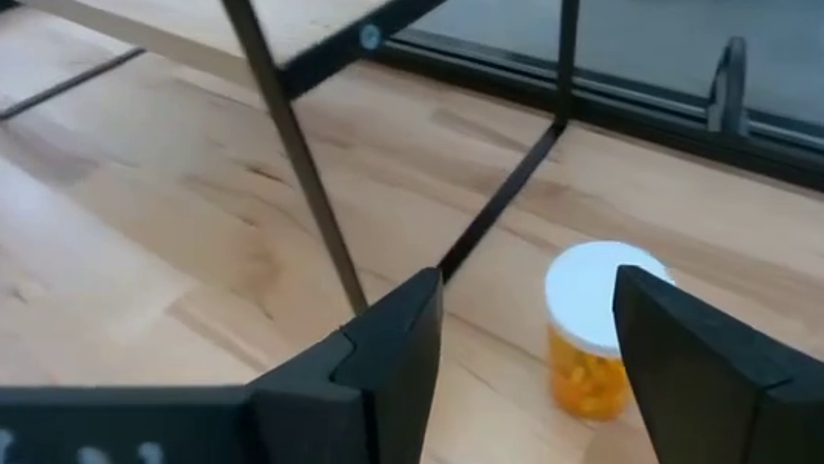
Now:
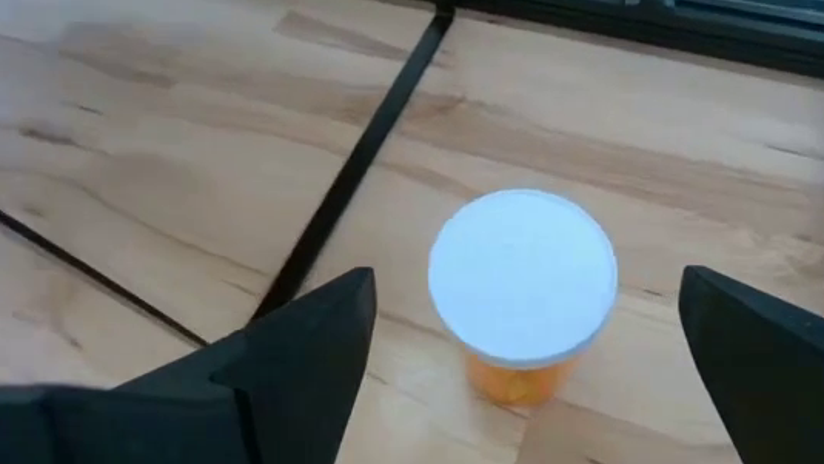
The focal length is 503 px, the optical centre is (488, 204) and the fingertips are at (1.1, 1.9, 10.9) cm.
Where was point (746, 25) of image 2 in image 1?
[811, 158]
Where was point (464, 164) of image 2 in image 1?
[565, 235]
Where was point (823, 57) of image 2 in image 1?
out of view
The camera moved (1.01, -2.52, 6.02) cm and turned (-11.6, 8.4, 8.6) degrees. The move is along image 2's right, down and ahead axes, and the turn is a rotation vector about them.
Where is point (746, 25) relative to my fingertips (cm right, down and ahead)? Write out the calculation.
Same point in image 1: (811, 158)
Lens distortion: small
With the camera's turn undone = (811, 158) rotated by (11.6, -8.4, -8.6) degrees = (710, 18)
Parallax in x = 710 - 746 = -36 px
Pixels from centre = 710 - 488 = 222 px
Depth = (focal length · move right - pixels from centre · move ahead) / parallax = (503 · 1.01 - 222 · 6.02) / (-36) = (508.03 - 1336.44) / (-36) = -828.41 / (-36) = 23.0 cm
Right of the camera ≈ 11.9 cm
Down from the camera ≈ -8.3 cm
From the fingertips = (right, down, depth) - fingertips = (11.9, -8.3, 23.0) - (1.1, 1.9, 10.9) = (10.8, -10.2, 12.1) cm
If I closed now, would that point be between the fingertips? no
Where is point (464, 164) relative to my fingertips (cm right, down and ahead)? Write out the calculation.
Same point in image 1: (565, 235)
Lens distortion: small
With the camera's turn undone = (565, 235) rotated by (11.6, -8.4, -8.6) degrees = (487, 127)
Parallax in y = 127 - 164 = -37 px
Pixels from centre = 127 - 204 = -77 px
Depth = (focal length · move down - pixels from centre · move ahead) / parallax = (503 · (-2.52) - (-77) · 6.02) / (-37) = (-1267.56 - (-463.54)) / (-37) = -804.02 / (-37) = 21.7 cm
Right of the camera = (x - centre x) · depth / focal length = (464 - 488) · 21.7 / 503 = -1.0 cm
Down from the camera = (y - centre y) · depth / focal length = (164 - 204) · 21.7 / 503 = -1.7 cm
From the fingertips = (right, down, depth) - fingertips = (-1.0, -1.7, 21.7) - (1.1, 1.9, 10.9) = (-2.1, -3.6, 10.8) cm
If I closed now, would that point be between the fingertips? no
